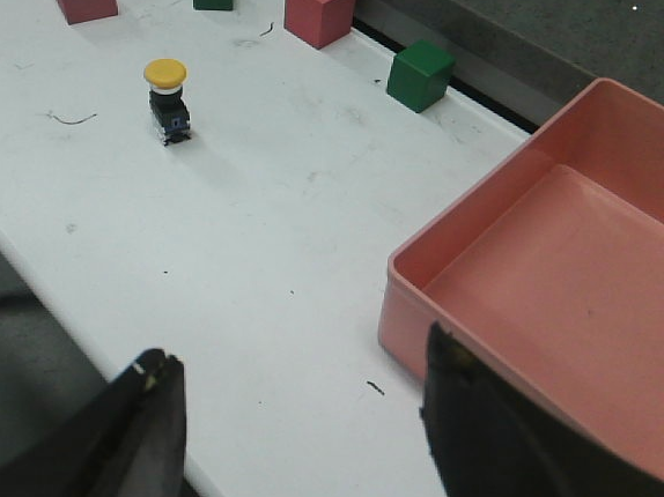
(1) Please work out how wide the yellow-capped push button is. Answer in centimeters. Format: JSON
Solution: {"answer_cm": 3.6}
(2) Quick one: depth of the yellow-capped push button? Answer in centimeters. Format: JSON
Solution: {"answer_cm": 51.8}
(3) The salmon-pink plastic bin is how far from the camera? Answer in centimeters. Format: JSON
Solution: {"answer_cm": 50.2}
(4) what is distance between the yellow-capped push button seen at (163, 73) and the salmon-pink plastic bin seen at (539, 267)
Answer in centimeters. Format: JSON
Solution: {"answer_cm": 37.7}
